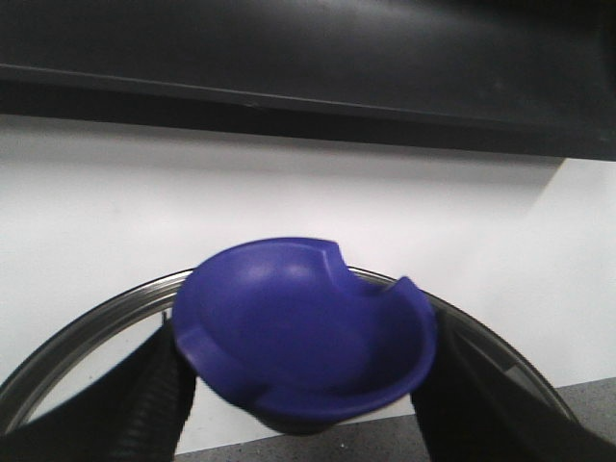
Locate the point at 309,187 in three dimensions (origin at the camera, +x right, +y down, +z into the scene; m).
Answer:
(0.001, -0.018, 0.342)

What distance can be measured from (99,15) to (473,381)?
0.689 ft

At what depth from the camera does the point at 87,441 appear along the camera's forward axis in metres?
0.072

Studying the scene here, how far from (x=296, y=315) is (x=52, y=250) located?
226mm

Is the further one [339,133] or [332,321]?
[339,133]

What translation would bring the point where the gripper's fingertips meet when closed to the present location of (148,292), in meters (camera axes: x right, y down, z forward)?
(-0.058, -0.004, 0.058)

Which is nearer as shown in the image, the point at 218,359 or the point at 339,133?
the point at 218,359

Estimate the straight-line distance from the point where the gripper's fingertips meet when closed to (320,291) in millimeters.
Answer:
17

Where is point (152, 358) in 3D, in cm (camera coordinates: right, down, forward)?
(-3.2, 3.0, 9.8)

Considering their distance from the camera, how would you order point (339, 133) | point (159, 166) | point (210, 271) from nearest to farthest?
point (210, 271), point (339, 133), point (159, 166)

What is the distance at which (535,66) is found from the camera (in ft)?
1.036

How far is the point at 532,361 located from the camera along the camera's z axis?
1.756 ft

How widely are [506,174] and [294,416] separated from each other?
0.365 m

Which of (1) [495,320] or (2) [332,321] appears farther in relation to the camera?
(1) [495,320]

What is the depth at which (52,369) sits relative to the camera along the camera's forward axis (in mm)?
149

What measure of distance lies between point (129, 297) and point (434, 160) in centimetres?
26.9

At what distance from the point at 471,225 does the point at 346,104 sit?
21.4cm

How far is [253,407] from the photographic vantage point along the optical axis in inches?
3.66

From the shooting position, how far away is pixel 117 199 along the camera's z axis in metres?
0.295

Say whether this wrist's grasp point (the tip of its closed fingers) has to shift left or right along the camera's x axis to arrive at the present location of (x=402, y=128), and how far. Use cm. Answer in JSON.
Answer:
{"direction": "right", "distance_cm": 5.5}

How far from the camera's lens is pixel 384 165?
357 mm

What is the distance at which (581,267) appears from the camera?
494 mm

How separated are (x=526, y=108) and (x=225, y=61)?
19.7 cm

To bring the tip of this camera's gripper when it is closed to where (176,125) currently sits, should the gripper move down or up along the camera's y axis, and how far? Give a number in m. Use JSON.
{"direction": "up", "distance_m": 0.075}

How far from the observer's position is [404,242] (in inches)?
15.56

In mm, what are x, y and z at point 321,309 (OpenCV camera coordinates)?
(4, 26, 126)

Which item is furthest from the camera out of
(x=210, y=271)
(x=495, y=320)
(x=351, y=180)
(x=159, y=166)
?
(x=495, y=320)
